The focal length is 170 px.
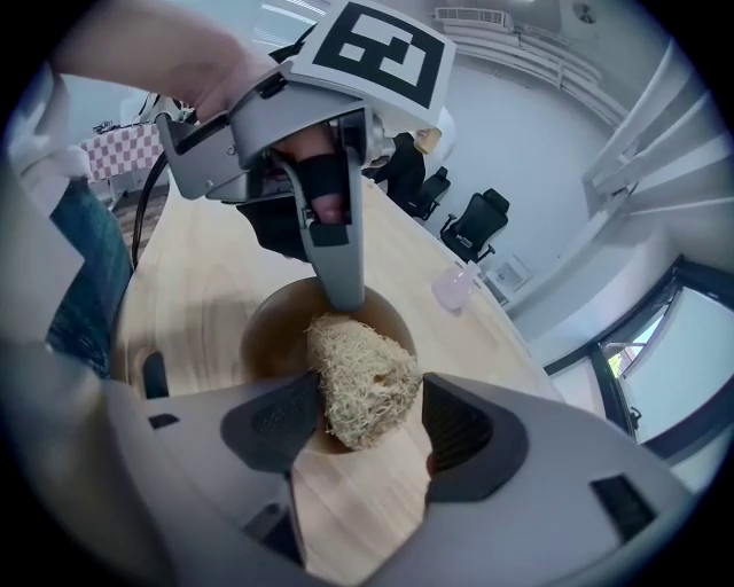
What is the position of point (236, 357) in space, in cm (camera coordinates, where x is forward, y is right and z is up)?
(13.0, -11.9, -6.2)

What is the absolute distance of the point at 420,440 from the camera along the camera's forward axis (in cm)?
14.5

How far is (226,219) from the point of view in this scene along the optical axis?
227 millimetres

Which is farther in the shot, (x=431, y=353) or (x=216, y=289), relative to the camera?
(x=431, y=353)

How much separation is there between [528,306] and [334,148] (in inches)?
93.19

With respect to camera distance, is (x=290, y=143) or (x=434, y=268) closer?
(x=290, y=143)

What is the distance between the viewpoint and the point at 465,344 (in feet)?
0.909

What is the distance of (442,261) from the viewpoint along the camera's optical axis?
46.2 centimetres

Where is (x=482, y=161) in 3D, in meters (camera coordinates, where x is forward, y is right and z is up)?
(1.638, 1.446, 1.610)

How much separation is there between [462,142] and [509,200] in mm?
975

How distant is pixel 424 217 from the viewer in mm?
2146

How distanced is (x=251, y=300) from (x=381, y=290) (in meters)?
0.182

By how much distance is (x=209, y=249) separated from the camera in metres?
0.182

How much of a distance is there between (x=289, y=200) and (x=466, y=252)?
2037 mm

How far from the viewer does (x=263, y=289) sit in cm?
18.6

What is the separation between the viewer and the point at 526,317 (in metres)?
1.387

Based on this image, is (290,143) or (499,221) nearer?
(290,143)
